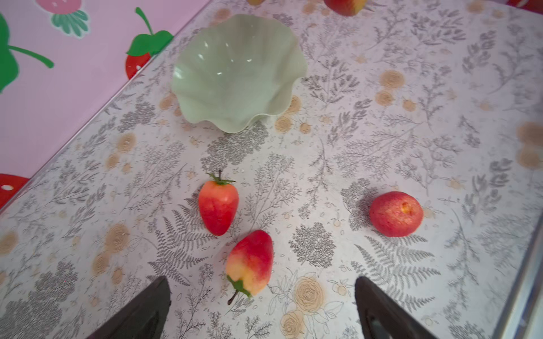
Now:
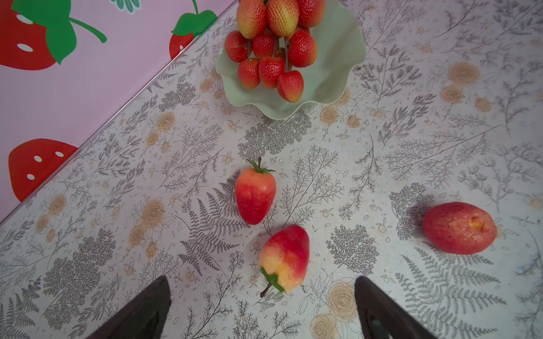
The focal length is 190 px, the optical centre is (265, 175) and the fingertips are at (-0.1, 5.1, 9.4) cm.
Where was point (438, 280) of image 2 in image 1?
[386, 263]
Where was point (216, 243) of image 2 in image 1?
[185, 259]
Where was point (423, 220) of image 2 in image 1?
[370, 211]
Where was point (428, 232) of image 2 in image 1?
[374, 221]
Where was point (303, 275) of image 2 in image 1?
[268, 276]
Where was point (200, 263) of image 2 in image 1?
[170, 281]
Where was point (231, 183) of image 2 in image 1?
[196, 198]
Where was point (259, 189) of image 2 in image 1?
[220, 200]
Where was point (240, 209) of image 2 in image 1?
[205, 222]
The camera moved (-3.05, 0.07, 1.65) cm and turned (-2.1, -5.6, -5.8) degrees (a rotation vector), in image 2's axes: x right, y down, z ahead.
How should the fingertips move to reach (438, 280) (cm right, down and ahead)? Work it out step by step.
Match in image 1: (386, 263)
Lens distortion: small
Without the rotation = (386, 263) rotated by (2.1, 5.6, 5.8) degrees = (401, 274)
Disparity in x = 401 - 438 = -37 px
Pixels from centre = 401 - 265 = 136 px
Depth = (focal length · move right - pixels from centre · move ahead) / disparity = (190 · (-3.05) - 136 · 1.65) / (-37) = (-579.5 - 224.4) / (-37) = -803.9 / (-37) = 21.7 cm
Right of the camera ≈ 19.9 cm
Down from the camera ≈ 11.3 cm
From the fingertips = (right, down, depth) - fingertips = (19.9, 11.3, 21.7) - (-0.1, 5.1, 9.4) = (20.0, 6.2, 12.3) cm
Would the fingertips close on that exact spot? no
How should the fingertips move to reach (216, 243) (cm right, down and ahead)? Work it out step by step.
Match in image 1: (185, 259)
Lens distortion: small
Without the rotation = (185, 259) rotated by (2.1, 5.6, 5.8) degrees = (200, 241)
Disparity in x = 200 - 216 = -16 px
Pixels from centre = 200 - 265 = -65 px
Depth = (focal length · move right - pixels from centre · move ahead) / disparity = (190 · (-3.05) - (-65) · 1.65) / (-16) = (-579.5 - (-107.25)) / (-16) = -472.25 / (-16) = 29.5 cm
Right of the camera ≈ -7.6 cm
Down from the camera ≈ 9.9 cm
From the fingertips = (right, down, depth) - fingertips = (-7.6, 9.9, 29.5) - (-0.1, 5.1, 9.4) = (-7.5, 4.8, 20.1) cm
Would the fingertips close on that exact spot? no
